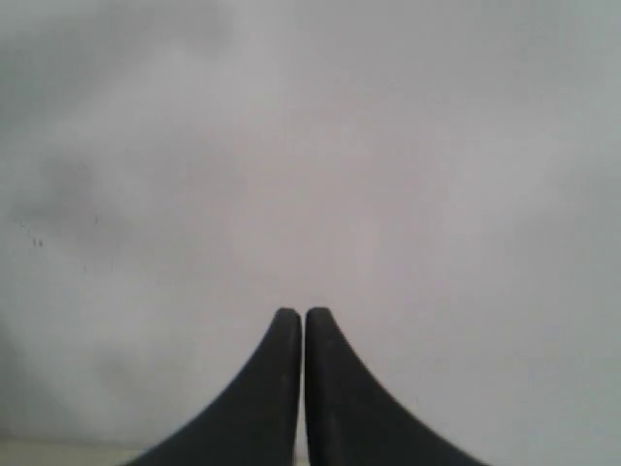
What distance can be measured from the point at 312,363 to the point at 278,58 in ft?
1.589

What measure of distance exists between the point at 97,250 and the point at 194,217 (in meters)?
0.137

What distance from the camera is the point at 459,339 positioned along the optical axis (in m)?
0.571

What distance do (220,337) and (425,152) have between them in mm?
339

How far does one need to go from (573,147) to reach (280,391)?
0.515 m

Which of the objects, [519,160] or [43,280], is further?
[43,280]

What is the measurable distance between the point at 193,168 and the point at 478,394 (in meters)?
0.440

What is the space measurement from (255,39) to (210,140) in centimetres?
12.5

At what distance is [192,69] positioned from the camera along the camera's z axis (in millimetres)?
548

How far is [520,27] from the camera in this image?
48.9 centimetres

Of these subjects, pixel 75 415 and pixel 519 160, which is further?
pixel 75 415

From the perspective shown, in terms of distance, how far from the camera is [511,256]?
538 millimetres

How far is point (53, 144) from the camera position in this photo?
1.928 feet

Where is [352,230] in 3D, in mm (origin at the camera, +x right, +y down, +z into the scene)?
(51, 21, 558)

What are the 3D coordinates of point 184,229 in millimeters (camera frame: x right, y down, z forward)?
(-153, 21, 589)

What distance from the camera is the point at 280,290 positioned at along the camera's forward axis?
58.9 cm

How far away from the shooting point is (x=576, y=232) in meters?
0.521

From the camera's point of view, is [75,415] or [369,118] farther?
[75,415]

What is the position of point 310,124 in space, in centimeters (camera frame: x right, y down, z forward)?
(0.1, -9.9, 54.0)

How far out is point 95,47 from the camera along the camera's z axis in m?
0.559

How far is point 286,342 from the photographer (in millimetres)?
96
